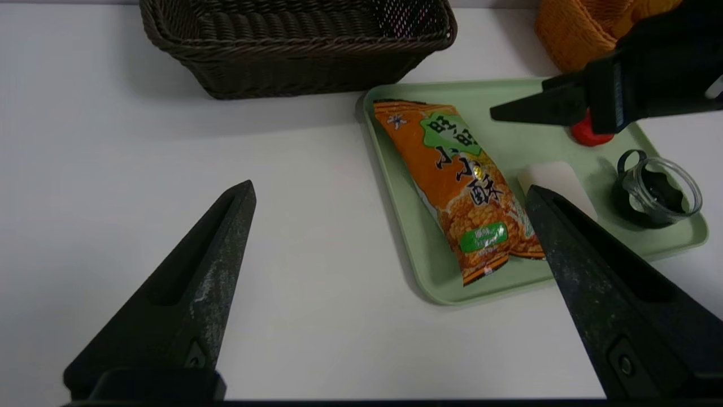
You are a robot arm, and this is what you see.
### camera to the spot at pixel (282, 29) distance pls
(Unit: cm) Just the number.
45.4

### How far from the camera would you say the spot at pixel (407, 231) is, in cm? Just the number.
36.4

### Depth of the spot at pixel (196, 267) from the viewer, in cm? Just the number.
8.7

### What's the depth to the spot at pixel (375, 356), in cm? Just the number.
30.6

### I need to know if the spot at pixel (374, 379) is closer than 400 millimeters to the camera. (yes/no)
Yes

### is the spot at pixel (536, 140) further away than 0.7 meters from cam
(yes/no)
No

